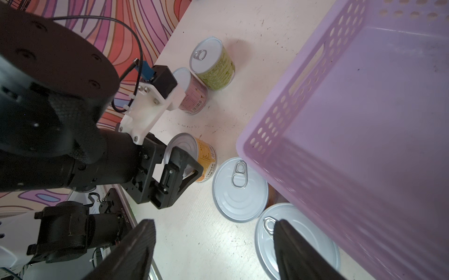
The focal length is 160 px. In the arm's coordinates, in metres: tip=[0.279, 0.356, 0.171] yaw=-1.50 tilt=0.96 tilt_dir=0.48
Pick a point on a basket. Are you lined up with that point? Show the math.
Basket: at (343, 138)
Going straight down, the gripper lands at: (262, 219)
Gap right in the picture ≈ 0.105 m
Gap up in the picture ≈ 0.094 m
Picture right, in the arm's axes = (cos(yaw), sin(yaw)) = (cos(-1.50), sin(-1.50)) = (0.071, -0.997)
Picture up, in the arm's axes = (-sin(yaw), cos(yaw)) = (0.997, 0.071)
Move = gap right · picture right + gap up · picture up = 0.105 · (0.071, -0.997) + 0.094 · (0.997, 0.071) = (0.101, -0.098) m
Target = tip + move = (0.279, 0.356) + (0.101, -0.098) = (0.380, 0.258) m
Distance to move = √(0.101² + (-0.098)²) = 0.141 m
Lined up (within 0.02 m)? 0.141 ≥ 0.02, so no
